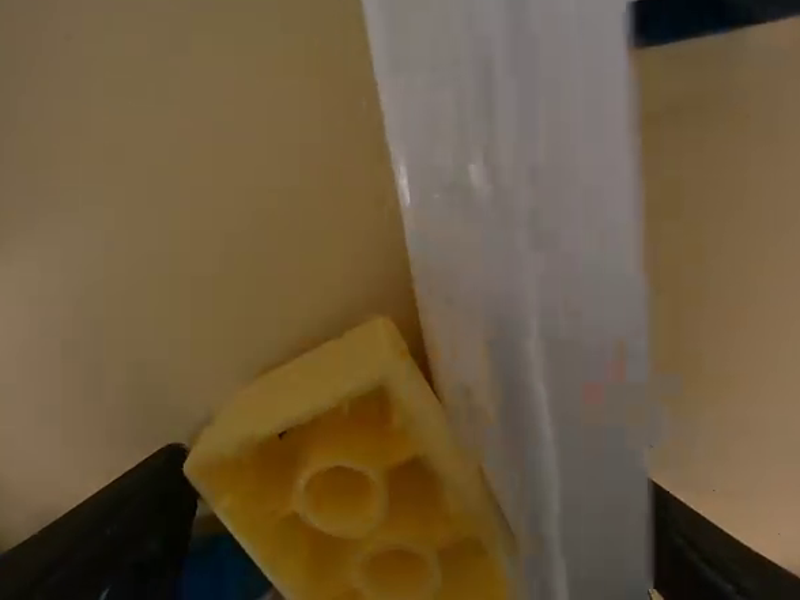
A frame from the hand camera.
**Are my finger tips less than 5.2 cm off from the yellow block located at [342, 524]?
a. No
b. Yes**
b

